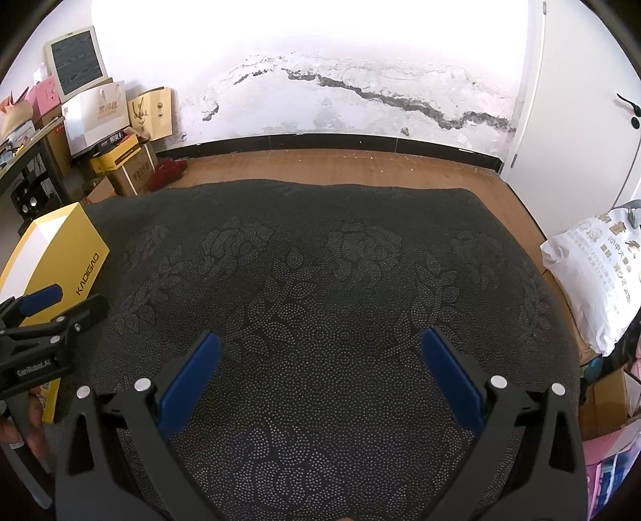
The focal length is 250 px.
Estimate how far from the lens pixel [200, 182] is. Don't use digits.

forty-nine inches

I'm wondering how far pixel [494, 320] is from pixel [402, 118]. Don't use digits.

fifty-five inches

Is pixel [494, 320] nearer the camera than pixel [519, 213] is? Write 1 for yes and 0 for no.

1

